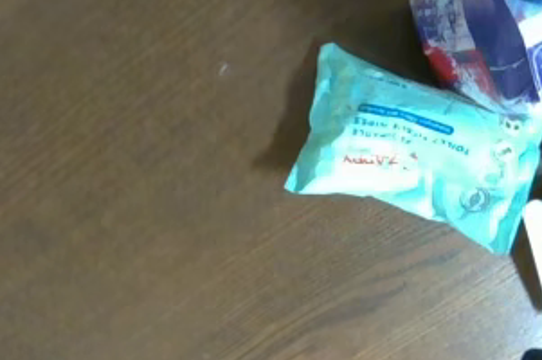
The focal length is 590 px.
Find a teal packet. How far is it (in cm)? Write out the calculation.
Location: (406, 148)
Edge pixels: (309, 117), (530, 183)
Apparent size = √((530 - 309)² + (183 - 117)²) = 231 px
Physical size ≈ 11.7 cm
Depth = focal length × physical size / apparent size = 590 × 11.7 / 231 = 29.9 cm
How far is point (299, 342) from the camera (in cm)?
34.8
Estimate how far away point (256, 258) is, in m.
0.349
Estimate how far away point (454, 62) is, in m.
0.277
